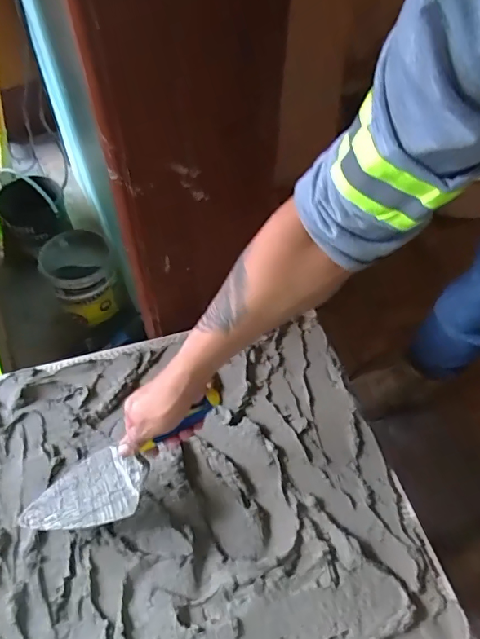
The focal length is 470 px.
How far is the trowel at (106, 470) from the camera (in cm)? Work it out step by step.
Opposite edges: (17, 520), (220, 404)
True size ≈ 29.8 cm
Size in pixels = √((220 − 17)² + (520 − 404)²) = 234 px
Depth = focal length × true size ÷ size in pixels = 470 × 29.8 ÷ 234 = 59.9 cm
